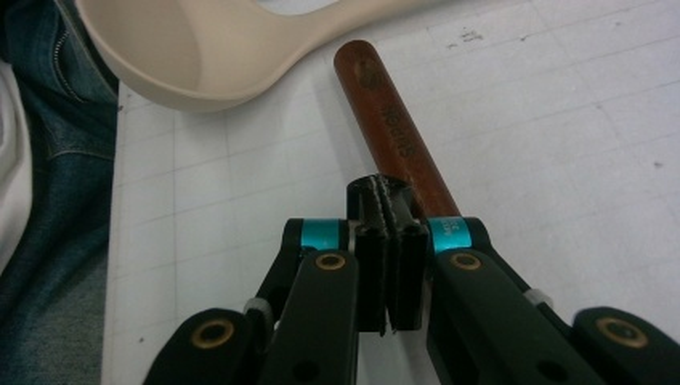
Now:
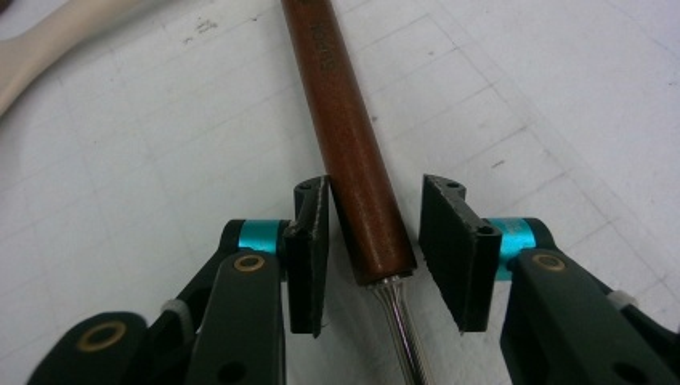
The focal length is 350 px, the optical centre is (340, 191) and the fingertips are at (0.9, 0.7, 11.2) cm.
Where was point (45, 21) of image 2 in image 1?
[337, 4]
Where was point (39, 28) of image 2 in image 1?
[330, 9]
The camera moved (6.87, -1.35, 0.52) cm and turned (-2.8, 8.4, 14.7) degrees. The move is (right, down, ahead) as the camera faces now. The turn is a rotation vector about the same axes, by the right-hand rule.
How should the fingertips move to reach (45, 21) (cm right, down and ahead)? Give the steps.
Same point in image 1: (337, 4)
Lens distortion: small
Corrected for the turn = (337, 4) rotated by (2.8, -8.4, -14.7) degrees = (233, -9)
Shift in x = 233 - 45 = 188 px
Pixels from centre = 233 - 340 = -107 px
Depth = (focal length * move right - pixels from centre * move ahead) / shift = (350 * 6.87 - (-107) * 0.52) / 188 = (2404.5 - (-55.64)) / 188 = 2460.14 / 188 = 13.1 cm
Right of the camera = (x - centre x) * depth / focal length = (45 - 340) * 13.1 / 350 = -11.0 cm
Down from the camera = (y - centre y) * depth / focal length = (21 - 191) * 13.1 / 350 = -6.4 cm
From the fingertips = (right, down, depth) - fingertips = (-11.0, -6.4, 13.1) - (0.9, 0.7, 11.2) = (-11.9, -7.1, 1.9) cm
If I closed now, would that point be between the fingertips? no
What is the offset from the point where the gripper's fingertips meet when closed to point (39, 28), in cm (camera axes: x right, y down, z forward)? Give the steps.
Same point in image 1: (330, 9)
Lens distortion: small
Corrected for the turn = (330, 9) rotated by (2.8, -8.4, -14.7) degrees = (227, -2)
Shift in x = 227 - 39 = 188 px
Pixels from centre = 227 - 340 = -113 px
Depth = (focal length * move right - pixels from centre * move ahead) / shift = (350 * 6.87 - (-113) * 0.52) / 188 = (2404.5 - (-58.76)) / 188 = 2463.26 / 188 = 13.1 cm
Right of the camera: about -11.4 cm
Down from the camera: about -6.2 cm
From the fingertips = (right, down, depth) - fingertips = (-11.4, -6.2, 13.1) - (0.9, 0.7, 11.2) = (-12.3, -6.9, 1.9) cm
If I closed now, would that point be between the fingertips? no
